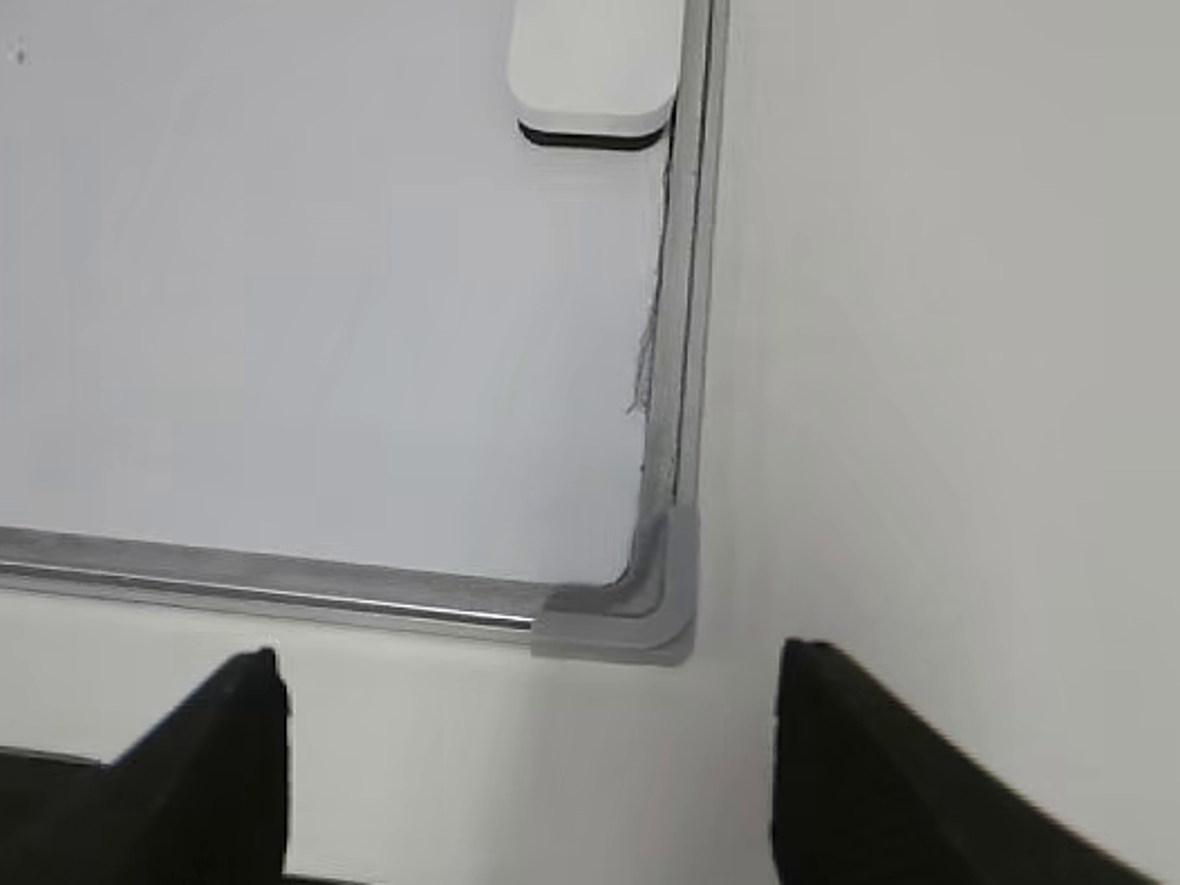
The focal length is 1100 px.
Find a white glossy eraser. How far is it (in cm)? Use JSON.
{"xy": [592, 70], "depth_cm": 41.4}
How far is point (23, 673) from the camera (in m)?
0.334
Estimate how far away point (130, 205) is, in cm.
40.7
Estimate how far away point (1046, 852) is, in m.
0.079
